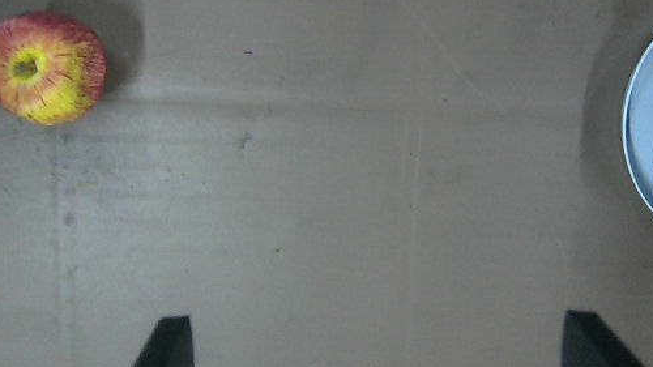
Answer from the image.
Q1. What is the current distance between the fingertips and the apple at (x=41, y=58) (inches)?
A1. approx 11.1 inches

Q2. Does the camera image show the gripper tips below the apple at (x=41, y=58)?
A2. yes

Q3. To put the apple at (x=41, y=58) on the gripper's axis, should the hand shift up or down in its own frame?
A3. up

